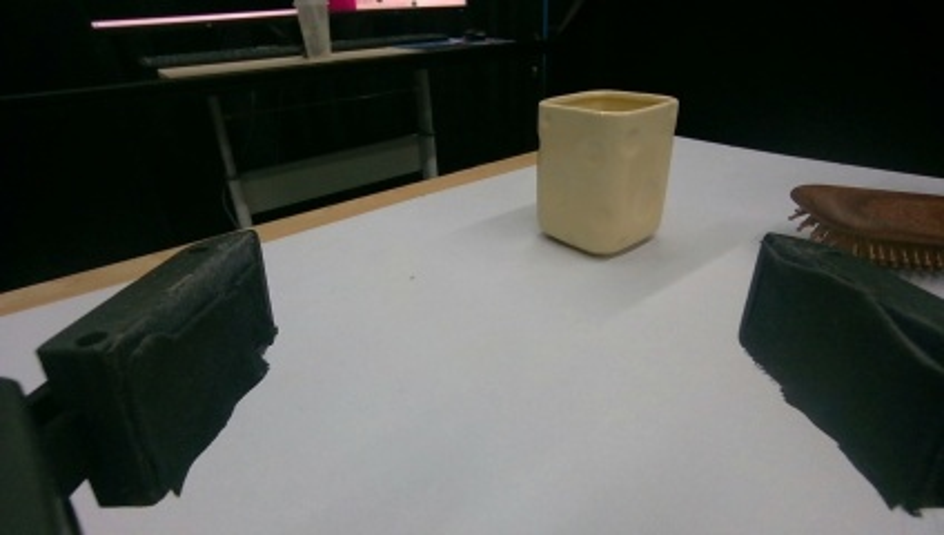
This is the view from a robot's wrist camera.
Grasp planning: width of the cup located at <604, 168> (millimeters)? 98 millimeters
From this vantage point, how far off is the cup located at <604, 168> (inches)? 13.3 inches
